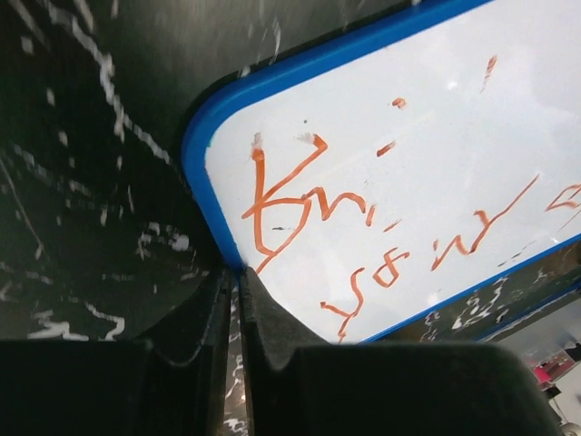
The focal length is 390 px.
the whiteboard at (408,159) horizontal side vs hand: Right
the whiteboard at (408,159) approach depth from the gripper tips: 2.5 cm
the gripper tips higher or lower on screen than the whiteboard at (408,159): Lower
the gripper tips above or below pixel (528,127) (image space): Below
